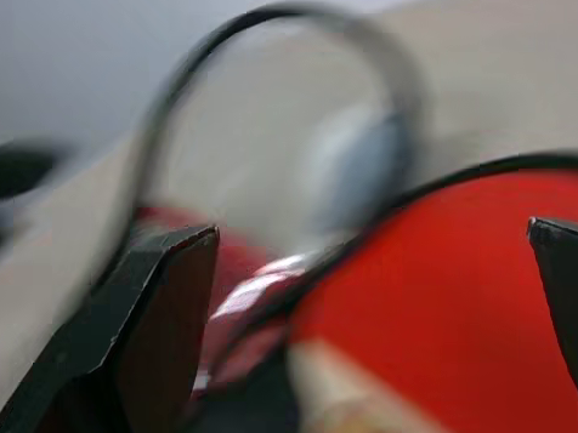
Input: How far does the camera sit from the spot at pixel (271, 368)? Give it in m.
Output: 0.217 m.
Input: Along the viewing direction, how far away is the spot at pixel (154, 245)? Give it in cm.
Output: Approximately 8.6 cm.
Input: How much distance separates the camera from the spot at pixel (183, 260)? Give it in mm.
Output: 84 mm from the camera.
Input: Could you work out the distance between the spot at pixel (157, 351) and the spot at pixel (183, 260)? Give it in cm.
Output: Just about 1.7 cm.
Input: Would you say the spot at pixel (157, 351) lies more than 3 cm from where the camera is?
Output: Yes
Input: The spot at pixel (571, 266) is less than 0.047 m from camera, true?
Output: No
